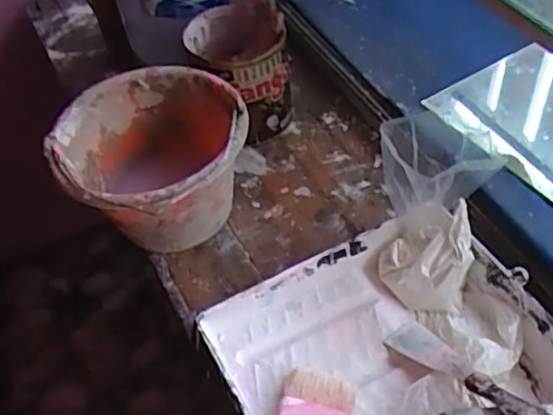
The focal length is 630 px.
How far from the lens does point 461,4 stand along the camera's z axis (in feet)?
3.48

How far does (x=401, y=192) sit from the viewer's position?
0.73 meters

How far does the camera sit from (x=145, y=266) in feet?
5.81

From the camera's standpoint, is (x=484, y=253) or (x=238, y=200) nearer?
(x=484, y=253)

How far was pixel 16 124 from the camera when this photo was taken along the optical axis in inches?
65.60

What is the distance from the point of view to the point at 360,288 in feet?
2.50

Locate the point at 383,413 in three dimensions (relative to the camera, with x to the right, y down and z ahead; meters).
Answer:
(0.114, 0.219, 0.655)

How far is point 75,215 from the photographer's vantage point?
5.957 ft

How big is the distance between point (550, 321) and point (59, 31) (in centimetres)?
110.8

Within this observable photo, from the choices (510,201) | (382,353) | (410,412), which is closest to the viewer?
(410,412)

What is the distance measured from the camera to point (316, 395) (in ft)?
2.13

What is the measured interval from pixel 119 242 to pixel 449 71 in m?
1.11

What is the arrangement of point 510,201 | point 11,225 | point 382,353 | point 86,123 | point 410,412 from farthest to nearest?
1. point 11,225
2. point 86,123
3. point 510,201
4. point 382,353
5. point 410,412

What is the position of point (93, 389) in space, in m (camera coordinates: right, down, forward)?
(-0.457, 0.455, 1.586)

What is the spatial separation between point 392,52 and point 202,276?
52.0 centimetres

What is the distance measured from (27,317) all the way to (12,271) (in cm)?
14.5

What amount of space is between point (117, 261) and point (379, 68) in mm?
1048

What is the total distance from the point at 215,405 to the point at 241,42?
0.85m

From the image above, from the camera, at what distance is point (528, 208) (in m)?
0.78

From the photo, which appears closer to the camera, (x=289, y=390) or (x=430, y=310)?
(x=289, y=390)

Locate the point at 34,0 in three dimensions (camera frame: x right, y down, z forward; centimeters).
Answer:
(-51.5, -44.1, 138.1)

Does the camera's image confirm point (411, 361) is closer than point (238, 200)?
Yes

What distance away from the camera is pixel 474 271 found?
743 millimetres
